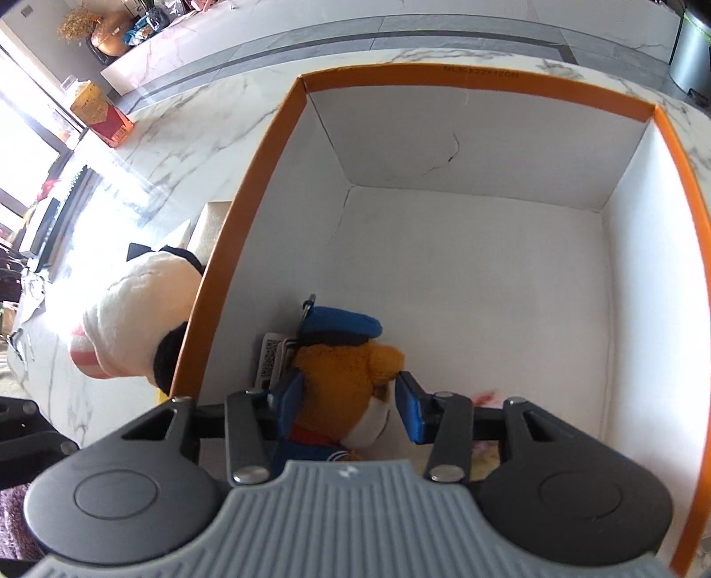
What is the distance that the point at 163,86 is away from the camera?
1473 millimetres

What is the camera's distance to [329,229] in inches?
8.83

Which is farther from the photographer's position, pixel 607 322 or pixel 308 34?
pixel 308 34

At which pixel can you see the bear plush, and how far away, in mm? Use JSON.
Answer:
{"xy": [342, 378], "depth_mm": 153}

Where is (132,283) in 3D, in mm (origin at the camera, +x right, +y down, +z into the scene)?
(-115, -8, 150)

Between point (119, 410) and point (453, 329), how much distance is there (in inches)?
12.24

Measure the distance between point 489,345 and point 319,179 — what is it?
0.484 feet

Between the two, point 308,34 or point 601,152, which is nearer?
point 601,152

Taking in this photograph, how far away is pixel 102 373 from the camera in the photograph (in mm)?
160

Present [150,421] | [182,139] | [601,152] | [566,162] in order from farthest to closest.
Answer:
[182,139], [566,162], [601,152], [150,421]

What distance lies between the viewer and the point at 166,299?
0.153 meters

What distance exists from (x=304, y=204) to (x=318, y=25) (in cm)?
162.7

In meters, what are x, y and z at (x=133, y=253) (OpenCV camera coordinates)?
(-0.184, -0.040, 0.240)

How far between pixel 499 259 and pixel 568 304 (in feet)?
0.189

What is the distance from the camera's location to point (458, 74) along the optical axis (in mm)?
136

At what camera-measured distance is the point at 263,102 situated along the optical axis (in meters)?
0.354

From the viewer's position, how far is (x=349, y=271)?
0.236 meters

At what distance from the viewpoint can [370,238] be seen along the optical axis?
0.783 feet
